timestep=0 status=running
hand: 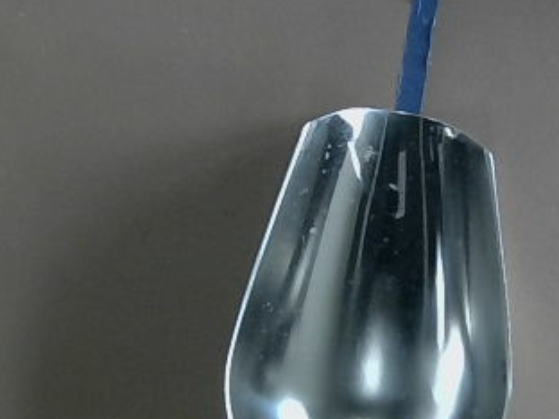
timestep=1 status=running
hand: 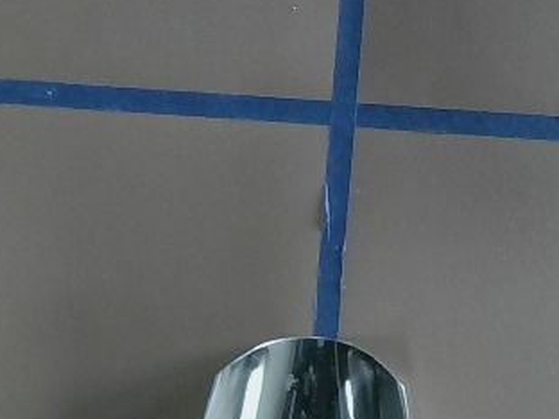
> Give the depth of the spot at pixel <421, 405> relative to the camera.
Roughly 322 mm.
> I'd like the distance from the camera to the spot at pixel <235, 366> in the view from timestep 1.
Roughly 317 mm.
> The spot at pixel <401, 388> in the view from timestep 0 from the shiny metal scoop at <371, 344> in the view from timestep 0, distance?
Roughly 18 mm.
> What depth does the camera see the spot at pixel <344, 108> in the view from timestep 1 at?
Roughly 332 mm.
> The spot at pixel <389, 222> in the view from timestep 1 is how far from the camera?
Roughly 327 mm.
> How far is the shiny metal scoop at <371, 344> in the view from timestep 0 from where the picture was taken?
Roughly 290 mm.
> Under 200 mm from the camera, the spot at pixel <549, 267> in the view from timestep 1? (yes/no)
No.
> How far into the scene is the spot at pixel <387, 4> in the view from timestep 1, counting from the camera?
Roughly 332 mm.
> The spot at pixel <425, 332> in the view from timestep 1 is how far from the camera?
Roughly 323 mm.
